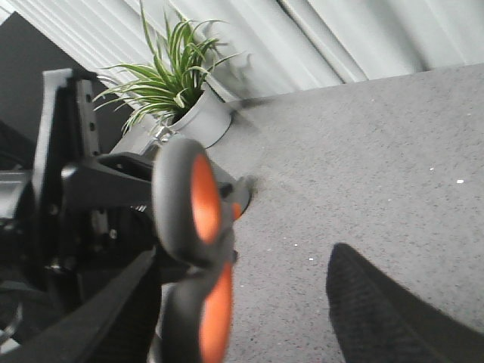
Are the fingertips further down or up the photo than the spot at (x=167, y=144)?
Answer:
down
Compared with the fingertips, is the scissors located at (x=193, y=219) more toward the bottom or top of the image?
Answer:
top
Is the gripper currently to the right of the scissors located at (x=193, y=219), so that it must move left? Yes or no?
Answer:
yes
